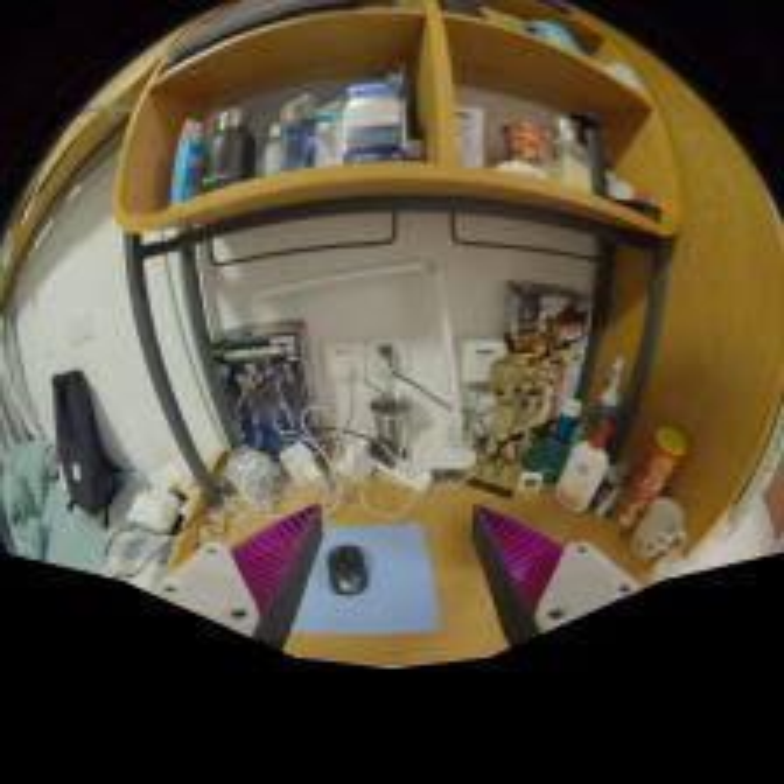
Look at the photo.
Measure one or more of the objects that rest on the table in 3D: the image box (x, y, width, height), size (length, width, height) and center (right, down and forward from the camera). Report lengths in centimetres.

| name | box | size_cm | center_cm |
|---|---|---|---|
| white power strip | [374, 458, 60, 36] | [11.9, 4.0, 4.0] | [2.8, 17.0, 59.9] |

